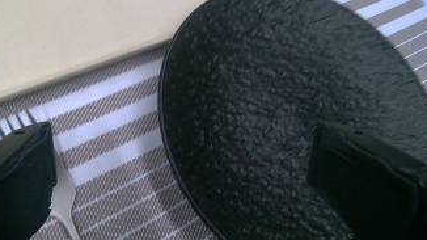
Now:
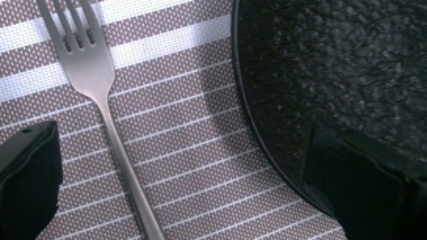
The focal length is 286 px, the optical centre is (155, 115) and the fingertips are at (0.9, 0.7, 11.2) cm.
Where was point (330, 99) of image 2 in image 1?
[260, 175]
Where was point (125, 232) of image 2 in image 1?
out of view
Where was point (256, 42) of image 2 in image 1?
[184, 143]
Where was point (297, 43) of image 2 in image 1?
[219, 137]
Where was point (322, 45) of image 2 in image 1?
[239, 135]
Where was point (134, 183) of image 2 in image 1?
out of view
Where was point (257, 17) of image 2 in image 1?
[180, 124]
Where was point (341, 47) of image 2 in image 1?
[254, 134]
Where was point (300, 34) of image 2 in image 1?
[219, 130]
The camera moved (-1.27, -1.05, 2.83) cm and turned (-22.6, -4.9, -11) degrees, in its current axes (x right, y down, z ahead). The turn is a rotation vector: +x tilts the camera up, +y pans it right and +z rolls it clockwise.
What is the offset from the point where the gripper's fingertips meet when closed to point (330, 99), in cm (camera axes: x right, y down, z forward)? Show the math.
Match in image 1: (260, 175)
Lens distortion: small
Without the rotation = (260, 175) rotated by (22.6, 4.9, 11) degrees = (284, 83)
Disparity in x = 284 - 330 = -46 px
Pixels from centre = 284 - 155 = 129 px
Depth = (focal length * move right - pixels from centre * move ahead) / disparity = (286 * (-1.27) - 129 * 2.83) / (-46) = (-363.22 - 365.07) / (-46) = -728.29 / (-46) = 15.8 cm
Right of the camera = (x - centre x) * depth / focal length = (330 - 155) * 15.8 / 286 = 9.7 cm
Down from the camera = (y - centre y) * depth / focal length = (99 - 115) * 15.8 / 286 = -0.9 cm
Offset = (right, down, depth) - fingertips = (9.7, -0.9, 15.8) - (0.9, 0.7, 11.2) = (8.8, -1.6, 4.6) cm
Would closing now pinch that exact spot? no
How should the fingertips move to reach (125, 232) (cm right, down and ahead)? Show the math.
Match in image 1: out of view, so can't triangulate
Estimated depth ~ 15.4 cm
Right of the camera = (x - centre x) * depth / focal length = (125 - 155) * 15.4 / 286 = -1.6 cm
Down from the camera = (y - centre y) * depth / focal length = (232 - 115) * 15.4 / 286 = 6.3 cm
Offset = (right, down, depth) - fingertips = (-1.6, 6.3, 15.4) - (0.9, 0.7, 11.2) = (-2.5, 5.6, 4.2) cm
Would closing now pinch that exact spot? no
